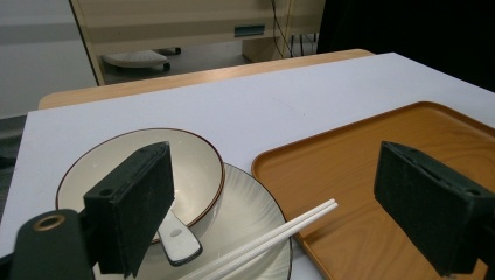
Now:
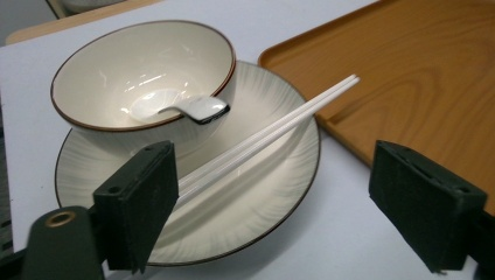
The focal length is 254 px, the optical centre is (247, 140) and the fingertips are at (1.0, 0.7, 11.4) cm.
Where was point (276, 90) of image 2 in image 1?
[261, 201]
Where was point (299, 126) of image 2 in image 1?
[273, 248]
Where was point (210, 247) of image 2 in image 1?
out of view
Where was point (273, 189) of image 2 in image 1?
out of view
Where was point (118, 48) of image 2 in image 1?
[127, 148]
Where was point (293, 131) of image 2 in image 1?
[267, 251]
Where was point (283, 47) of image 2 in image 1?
[279, 151]
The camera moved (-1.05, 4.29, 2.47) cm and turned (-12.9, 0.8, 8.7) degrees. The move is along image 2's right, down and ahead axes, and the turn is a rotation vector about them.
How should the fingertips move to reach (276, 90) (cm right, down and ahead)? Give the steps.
Same point in image 1: (261, 201)
Lens distortion: small
Without the rotation = (261, 201) rotated by (12.9, -0.8, -8.7) degrees = (262, 140)
Disparity in y = 140 - 90 = 50 px
Pixels from centre = 140 - 140 = 0 px
Depth = (focal length · move down - pixels from centre · move ahead) / disparity = (254 · 4.29 - 0 · 2.47) / 50 = (1089.66 - 0) / 50 = 1089.66 / 50 = 21.8 cm
Right of the camera = (x - centre x) · depth / focal length = (276 - 247) · 21.8 / 254 = 2.5 cm
Down from the camera = (y - centre y) · depth / focal length = (90 - 140) · 21.8 / 254 = -4.3 cm
From the fingertips = (right, down, depth) - fingertips = (2.5, -4.3, 21.8) - (1.0, 0.7, 11.4) = (1.5, -5.0, 10.4) cm
Is that point where the fingertips would close? no
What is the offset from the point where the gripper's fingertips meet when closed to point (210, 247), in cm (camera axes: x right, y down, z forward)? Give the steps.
Same point in image 1: out of view, so can't triangulate
Estimated depth ≈ 14.2 cm
Right of the camera = (x - centre x) · depth / focal length = (210 - 247) · 14.2 / 254 = -2.1 cm
Down from the camera = (y - centre y) · depth / focal length = (247 - 140) · 14.2 / 254 = 6.0 cm
From the fingertips = (right, down, depth) - fingertips = (-2.1, 6.0, 14.2) - (1.0, 0.7, 11.4) = (-3.1, 5.3, 2.8) cm
Is that point where the fingertips would close? no
